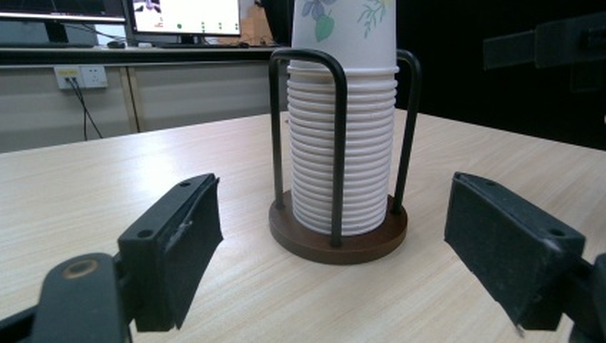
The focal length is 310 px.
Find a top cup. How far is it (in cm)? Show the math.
Position in the image: (343, 27)
Edge pixels: (293, 35), (395, 35)
Size in the image = 395 − 293 = 102 px
Real size ≈ 6.0 cm
Depth = focal length × real size ÷ size in the image = 310 × 6.0 ÷ 102 = 18.2 cm
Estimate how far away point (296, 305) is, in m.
0.172
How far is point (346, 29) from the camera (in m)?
0.167
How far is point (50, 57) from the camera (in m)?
1.115
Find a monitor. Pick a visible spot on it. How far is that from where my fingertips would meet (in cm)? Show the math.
Where the fingertips would meet: pixel (329, 192), depth ≈ 11.4 cm
Monitor: pixel (187, 19), depth ≈ 165.1 cm
Forward = object depth − fingertip depth = 165.1 − 11.4 = 153.7 cm
Right of the fingertips ≈ -62.7 cm
Down from the fingertips ≈ -82.5 cm
Total distance = √(forward² + right² + down²) = √(153.7² + (-62.7)² + (-82.5)²) = 185.4 cm
